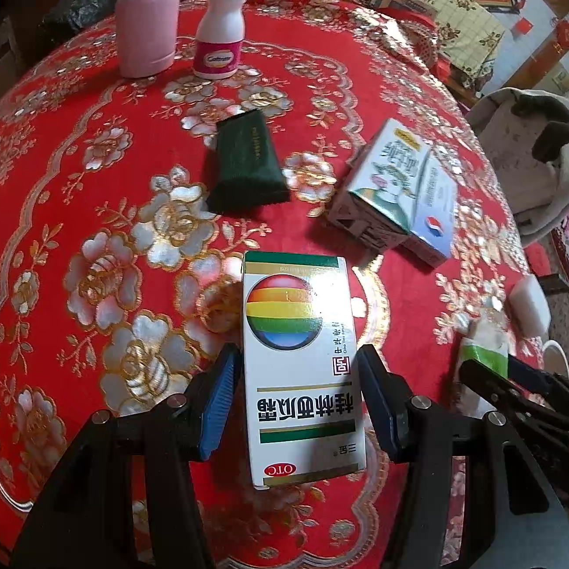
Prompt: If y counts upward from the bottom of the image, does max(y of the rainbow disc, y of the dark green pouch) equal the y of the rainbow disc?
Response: no

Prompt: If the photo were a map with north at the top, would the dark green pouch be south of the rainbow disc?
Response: no

